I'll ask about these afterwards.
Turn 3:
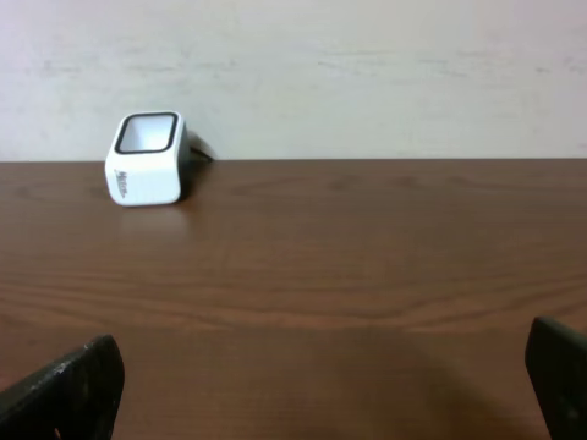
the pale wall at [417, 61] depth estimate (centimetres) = 52
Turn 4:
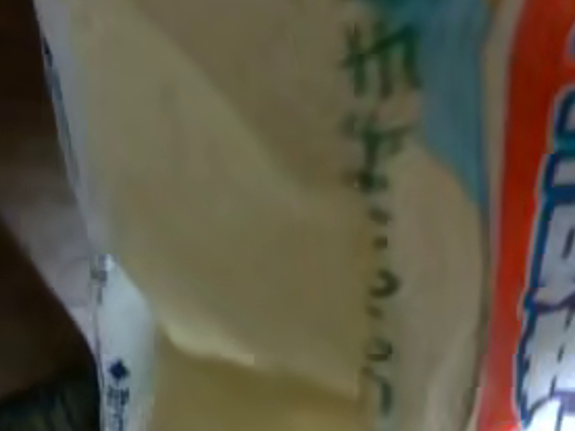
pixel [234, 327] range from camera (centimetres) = 7
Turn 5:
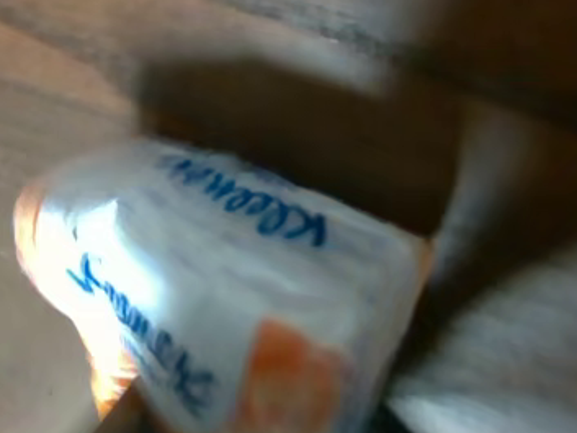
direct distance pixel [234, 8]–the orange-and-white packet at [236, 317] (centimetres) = 4
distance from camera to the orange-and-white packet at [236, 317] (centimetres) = 6
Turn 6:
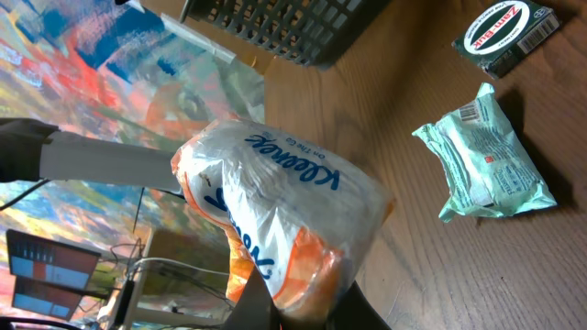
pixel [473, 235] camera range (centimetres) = 25
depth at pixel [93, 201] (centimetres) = 147
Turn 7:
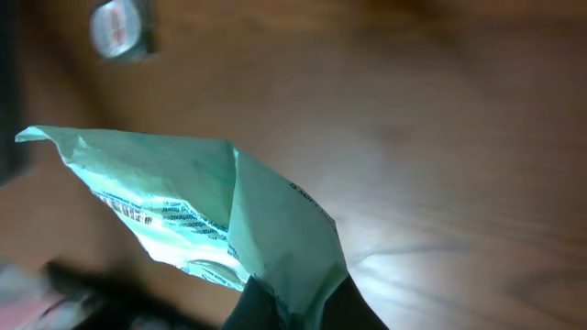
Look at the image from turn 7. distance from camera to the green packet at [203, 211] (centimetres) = 10
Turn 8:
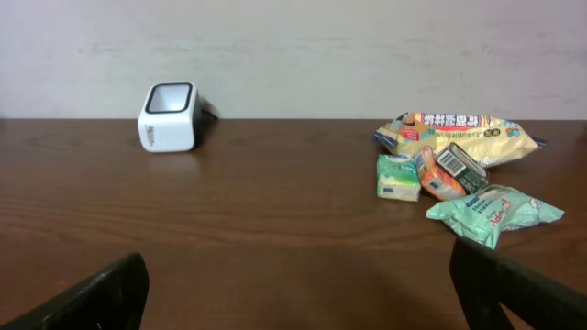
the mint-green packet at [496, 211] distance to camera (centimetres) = 31
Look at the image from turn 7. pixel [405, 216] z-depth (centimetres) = 28
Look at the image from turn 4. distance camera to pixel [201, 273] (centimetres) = 7
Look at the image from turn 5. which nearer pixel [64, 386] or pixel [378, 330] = pixel [378, 330]
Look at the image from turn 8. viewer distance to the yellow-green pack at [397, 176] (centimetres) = 39
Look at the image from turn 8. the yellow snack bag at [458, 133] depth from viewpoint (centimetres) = 44
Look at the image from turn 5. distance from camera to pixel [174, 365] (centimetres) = 7
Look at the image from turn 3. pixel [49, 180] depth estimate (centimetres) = 59
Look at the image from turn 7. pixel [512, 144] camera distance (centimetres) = 23
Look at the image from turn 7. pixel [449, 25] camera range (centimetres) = 23
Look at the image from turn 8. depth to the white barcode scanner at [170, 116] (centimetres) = 47
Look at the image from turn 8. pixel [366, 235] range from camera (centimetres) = 34
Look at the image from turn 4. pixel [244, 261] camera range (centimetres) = 7
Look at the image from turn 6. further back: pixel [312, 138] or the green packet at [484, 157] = pixel [312, 138]
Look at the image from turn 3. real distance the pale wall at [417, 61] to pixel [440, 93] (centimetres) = 5
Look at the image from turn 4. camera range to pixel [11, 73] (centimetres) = 9
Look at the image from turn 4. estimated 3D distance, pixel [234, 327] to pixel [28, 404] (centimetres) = 3
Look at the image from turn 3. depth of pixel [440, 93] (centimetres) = 53
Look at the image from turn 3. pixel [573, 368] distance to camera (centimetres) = 7
